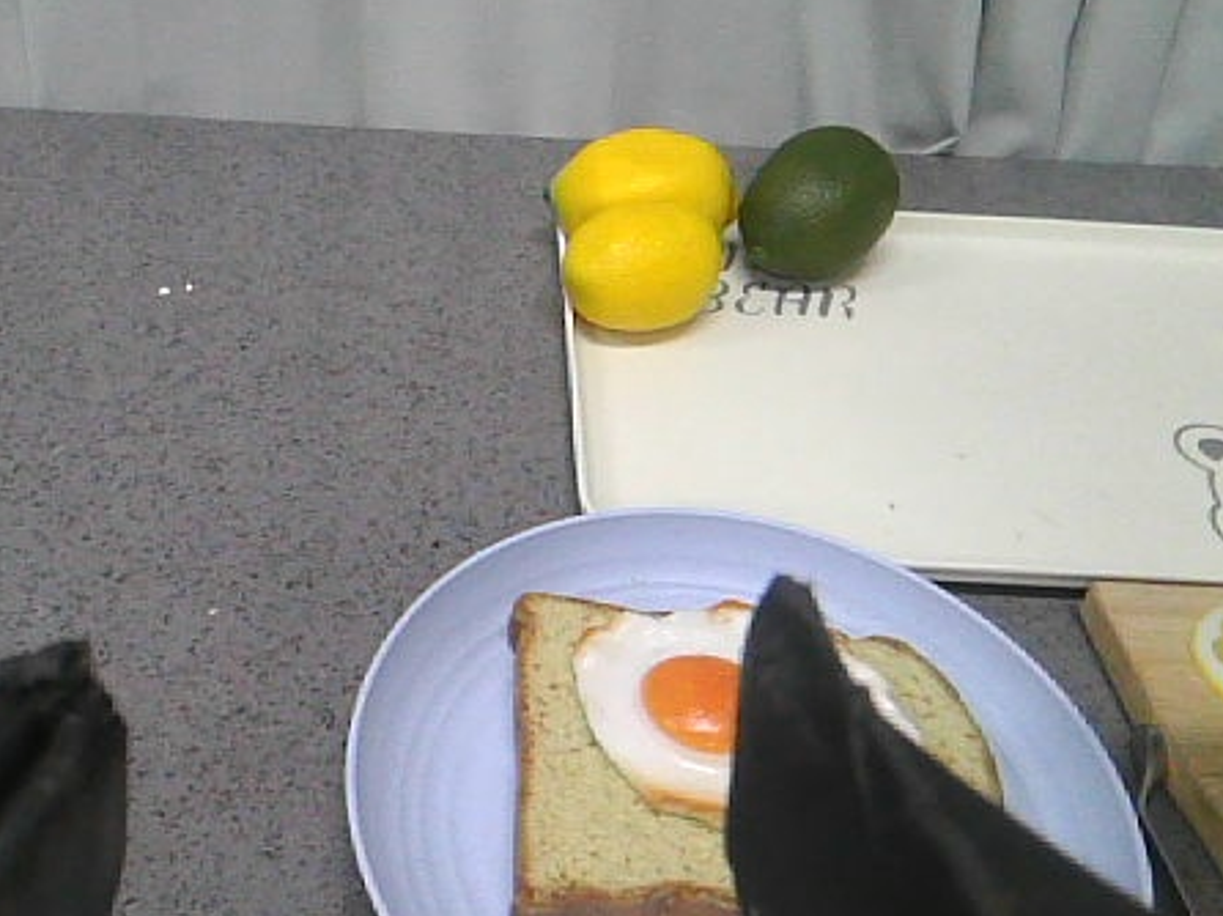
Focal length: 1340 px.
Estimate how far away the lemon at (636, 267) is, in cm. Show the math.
Real span ≈ 6.9 cm
Opposite edges: (563, 267), (719, 267)
Apparent span = 719 - 563 = 156 px
Depth = focal length * real span / apparent span = 1340 * 6.9 / 156 = 59.3 cm
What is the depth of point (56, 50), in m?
0.735
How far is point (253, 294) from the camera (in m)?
0.625
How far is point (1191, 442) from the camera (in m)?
0.565
